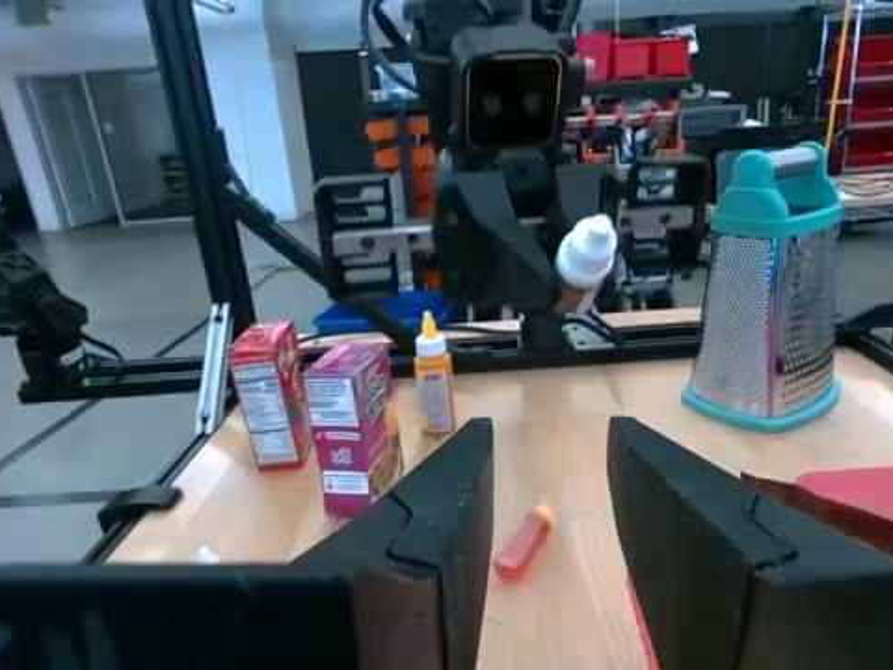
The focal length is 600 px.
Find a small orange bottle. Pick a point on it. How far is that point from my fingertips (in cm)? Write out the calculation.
Where the fingertips would meet: at (547, 440), depth ≈ 10.9 cm
Small orange bottle: at (432, 363), depth ≈ 56.5 cm
Forward = object depth − fingertip depth = 56.5 − 10.9 = 45.6 cm
Right of the fingertips ≈ -6.4 cm
Down from the fingertips ≈ 0.6 cm
Total distance = √(forward² + right² + down²) = √(45.6² + (-6.4)² + 0.6²) = 46.1 cm
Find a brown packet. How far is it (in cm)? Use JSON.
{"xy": [879, 531], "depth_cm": 24.3}
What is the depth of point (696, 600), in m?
0.070
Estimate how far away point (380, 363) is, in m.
0.479
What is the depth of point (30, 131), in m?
5.010
